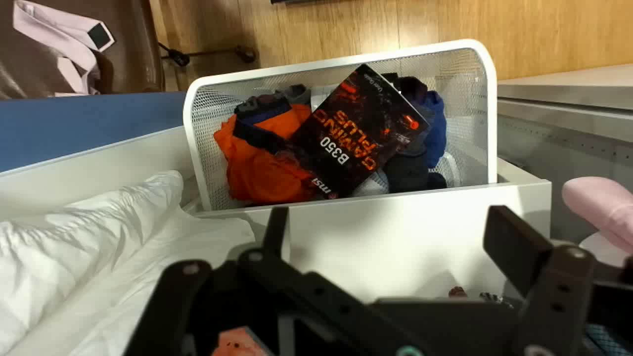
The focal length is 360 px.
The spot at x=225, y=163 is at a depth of 61 centimeters.
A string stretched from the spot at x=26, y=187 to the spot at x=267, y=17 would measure 110 centimeters.
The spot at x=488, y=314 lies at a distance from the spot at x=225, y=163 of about 56 centimeters.
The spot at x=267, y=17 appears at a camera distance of 127 centimeters.
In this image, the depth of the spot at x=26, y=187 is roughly 33 centimeters.
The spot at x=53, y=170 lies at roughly 36 centimeters from the camera.
